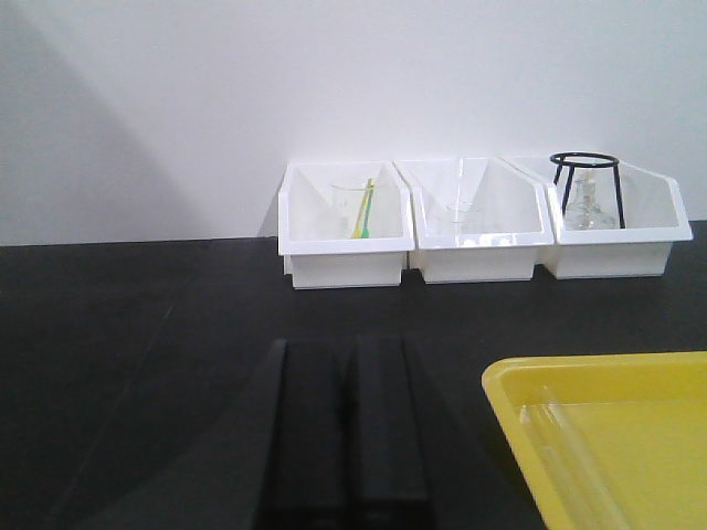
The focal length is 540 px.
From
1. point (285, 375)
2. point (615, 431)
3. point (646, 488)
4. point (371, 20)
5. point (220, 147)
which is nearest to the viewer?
point (285, 375)

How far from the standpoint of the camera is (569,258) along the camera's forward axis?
0.653 meters

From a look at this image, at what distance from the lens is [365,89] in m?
0.792

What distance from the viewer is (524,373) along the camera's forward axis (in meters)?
0.429

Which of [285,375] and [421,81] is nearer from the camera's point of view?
[285,375]

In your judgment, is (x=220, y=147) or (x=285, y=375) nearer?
(x=285, y=375)

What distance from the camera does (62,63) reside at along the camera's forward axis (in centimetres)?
76.6

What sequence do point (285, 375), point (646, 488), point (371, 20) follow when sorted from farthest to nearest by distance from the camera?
point (371, 20) → point (646, 488) → point (285, 375)

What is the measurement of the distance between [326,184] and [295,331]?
12.57 inches

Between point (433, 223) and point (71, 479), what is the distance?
0.595m

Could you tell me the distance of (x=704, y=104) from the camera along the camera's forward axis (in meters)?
0.818

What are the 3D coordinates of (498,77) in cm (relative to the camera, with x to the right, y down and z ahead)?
(22.9, -23.7, 79.4)

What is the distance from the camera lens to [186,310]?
2.030ft

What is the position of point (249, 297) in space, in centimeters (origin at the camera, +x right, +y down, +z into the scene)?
(-10.8, 6.7, 64.6)

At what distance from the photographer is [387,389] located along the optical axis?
9.2 cm

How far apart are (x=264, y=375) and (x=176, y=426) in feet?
1.197

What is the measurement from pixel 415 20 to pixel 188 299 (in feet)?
1.598

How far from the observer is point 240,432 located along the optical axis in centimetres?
8.2

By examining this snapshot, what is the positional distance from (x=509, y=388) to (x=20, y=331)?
49.6 centimetres

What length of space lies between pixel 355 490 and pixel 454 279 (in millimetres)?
605

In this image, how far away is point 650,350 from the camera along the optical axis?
1.670 ft

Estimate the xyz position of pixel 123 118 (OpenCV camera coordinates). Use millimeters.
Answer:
(-314, -177, 794)
